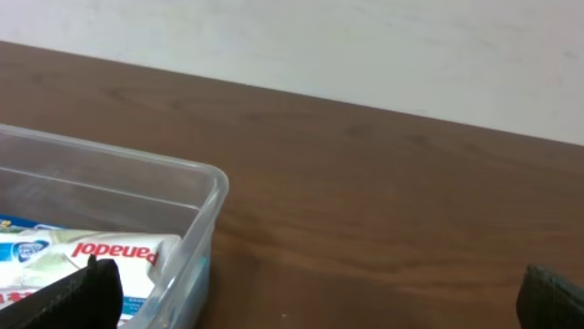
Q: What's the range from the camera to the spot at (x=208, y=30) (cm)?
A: That's 58 cm.
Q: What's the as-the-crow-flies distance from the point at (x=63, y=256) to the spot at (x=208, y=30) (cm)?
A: Just about 43 cm.
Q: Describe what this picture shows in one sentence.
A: A clear plastic container holding white packaging with red lettering sits on a dark brown wooden surface, with a pale background behind and black gripper tips at the lower corners.
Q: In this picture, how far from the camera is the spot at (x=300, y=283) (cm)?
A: About 31 cm.
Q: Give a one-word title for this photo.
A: Container
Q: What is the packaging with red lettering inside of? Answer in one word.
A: Bin
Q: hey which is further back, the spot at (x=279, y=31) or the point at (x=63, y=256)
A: The spot at (x=279, y=31) is deeper.
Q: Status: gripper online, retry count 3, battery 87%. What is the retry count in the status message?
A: The retry count is 3.
